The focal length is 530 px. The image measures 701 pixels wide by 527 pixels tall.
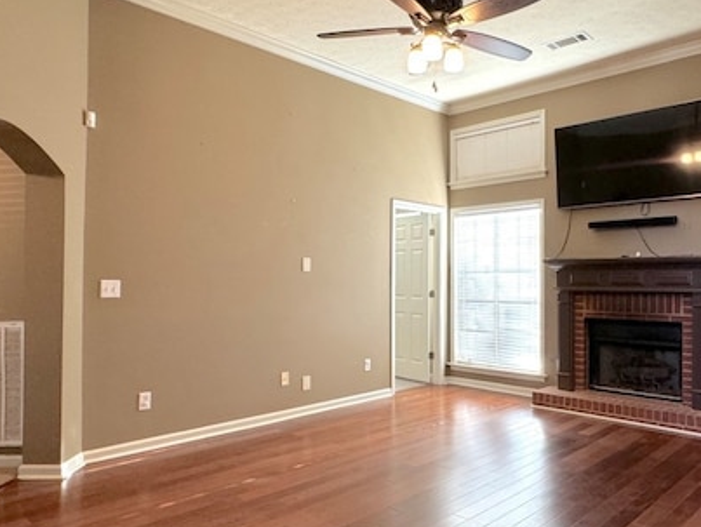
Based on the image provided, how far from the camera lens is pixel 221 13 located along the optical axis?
4.39 metres

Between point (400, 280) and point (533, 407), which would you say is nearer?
point (533, 407)

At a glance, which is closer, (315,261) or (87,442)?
(87,442)

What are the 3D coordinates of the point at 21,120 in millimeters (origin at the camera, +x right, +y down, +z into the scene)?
(-1825, -804, 3285)

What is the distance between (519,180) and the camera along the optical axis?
5773mm

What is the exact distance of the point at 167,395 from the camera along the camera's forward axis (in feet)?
13.9

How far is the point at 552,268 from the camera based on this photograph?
5.42 m

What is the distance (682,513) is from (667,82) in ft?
12.5

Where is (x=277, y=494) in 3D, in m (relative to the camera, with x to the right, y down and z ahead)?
(-0.42, 1.39, 3.22)

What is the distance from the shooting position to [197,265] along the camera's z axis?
4.42m

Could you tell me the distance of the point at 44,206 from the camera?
12.2ft

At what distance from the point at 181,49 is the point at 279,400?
303 cm

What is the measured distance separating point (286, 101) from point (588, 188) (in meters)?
3.06

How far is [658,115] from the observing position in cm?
453

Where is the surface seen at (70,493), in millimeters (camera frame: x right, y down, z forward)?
(-1639, 1373, 3389)

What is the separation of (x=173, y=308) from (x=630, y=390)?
4.19 meters

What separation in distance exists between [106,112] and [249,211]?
127 centimetres

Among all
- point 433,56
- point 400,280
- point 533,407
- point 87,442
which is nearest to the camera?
point 433,56

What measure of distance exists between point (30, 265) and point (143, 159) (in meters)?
1.05

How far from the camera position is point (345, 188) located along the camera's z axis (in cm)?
544

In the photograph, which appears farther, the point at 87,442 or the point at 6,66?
the point at 87,442

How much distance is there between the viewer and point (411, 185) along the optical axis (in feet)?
19.9

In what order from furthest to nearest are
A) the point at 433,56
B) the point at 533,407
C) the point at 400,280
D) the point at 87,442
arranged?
the point at 400,280
the point at 533,407
the point at 87,442
the point at 433,56
